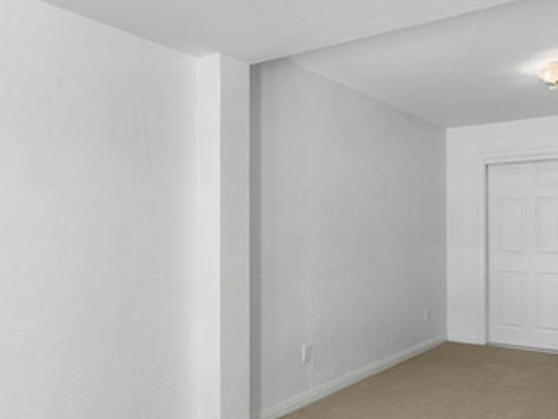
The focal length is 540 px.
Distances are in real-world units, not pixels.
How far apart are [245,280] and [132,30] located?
1.46 meters

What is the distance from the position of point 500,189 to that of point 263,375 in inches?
136

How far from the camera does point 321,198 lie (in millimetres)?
4130

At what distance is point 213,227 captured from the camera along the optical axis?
312 cm

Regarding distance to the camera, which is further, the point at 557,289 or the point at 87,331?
the point at 557,289

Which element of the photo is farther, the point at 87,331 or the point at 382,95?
the point at 382,95

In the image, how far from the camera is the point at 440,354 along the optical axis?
5.18m

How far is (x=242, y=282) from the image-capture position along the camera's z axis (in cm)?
321

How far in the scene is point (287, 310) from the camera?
149 inches

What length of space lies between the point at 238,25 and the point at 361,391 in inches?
111

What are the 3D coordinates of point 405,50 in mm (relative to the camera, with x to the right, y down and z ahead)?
(825, -1018, 3458)

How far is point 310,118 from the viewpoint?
13.3 feet

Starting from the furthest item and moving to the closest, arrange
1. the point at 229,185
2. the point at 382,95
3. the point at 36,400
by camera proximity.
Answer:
the point at 382,95 > the point at 229,185 > the point at 36,400

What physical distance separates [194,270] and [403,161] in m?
2.71

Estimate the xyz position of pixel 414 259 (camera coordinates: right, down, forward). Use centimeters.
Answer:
(136, 50, 523)

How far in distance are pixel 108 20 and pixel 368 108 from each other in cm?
245

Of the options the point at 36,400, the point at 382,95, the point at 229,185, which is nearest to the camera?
the point at 36,400

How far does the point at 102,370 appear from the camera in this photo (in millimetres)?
2717

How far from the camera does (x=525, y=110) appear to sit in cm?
488

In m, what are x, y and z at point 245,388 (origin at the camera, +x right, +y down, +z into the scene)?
(-0.19, 1.07, 3.21)

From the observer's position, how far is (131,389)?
9.27ft

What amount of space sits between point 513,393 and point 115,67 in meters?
3.50

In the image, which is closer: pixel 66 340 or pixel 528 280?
pixel 66 340
